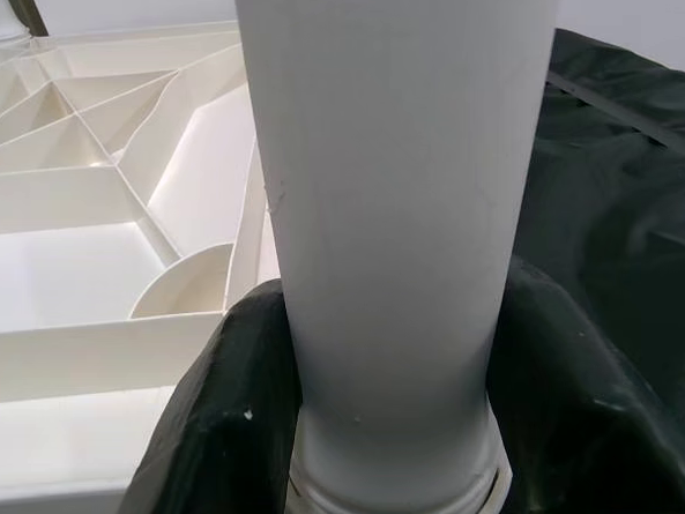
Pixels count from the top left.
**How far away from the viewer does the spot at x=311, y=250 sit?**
6.2 centimetres

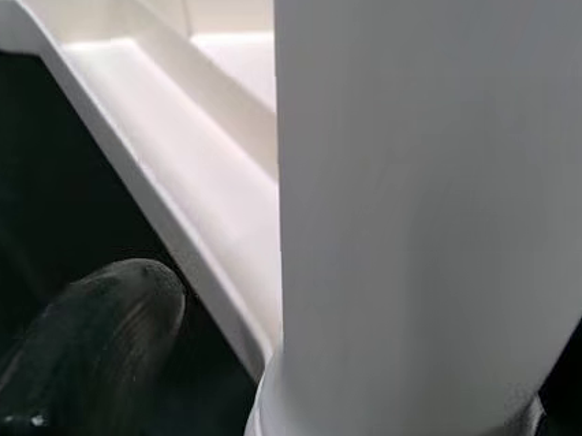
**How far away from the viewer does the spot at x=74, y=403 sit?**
6.1 centimetres

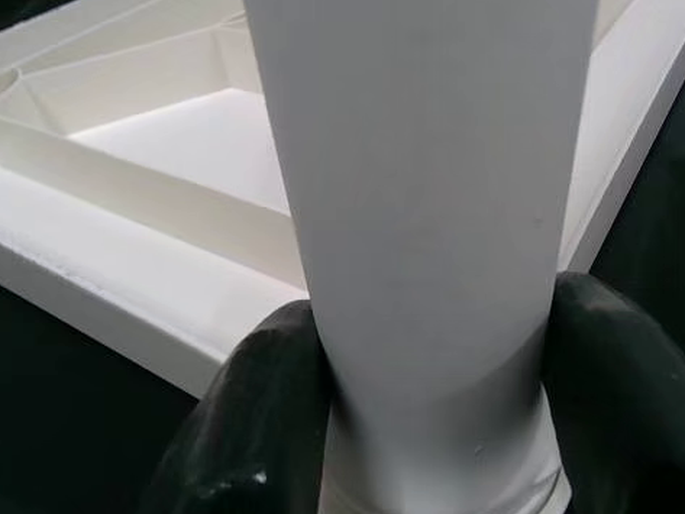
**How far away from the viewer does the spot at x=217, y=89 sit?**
30.3 centimetres

